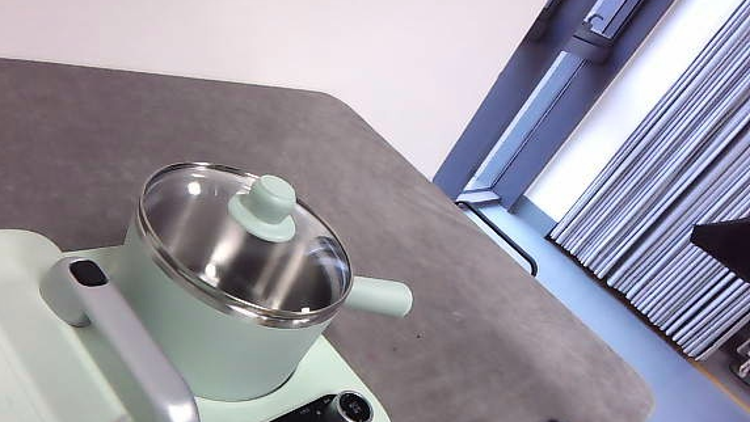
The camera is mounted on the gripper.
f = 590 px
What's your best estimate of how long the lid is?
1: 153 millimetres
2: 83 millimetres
1
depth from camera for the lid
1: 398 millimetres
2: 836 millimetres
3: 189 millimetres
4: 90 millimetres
1
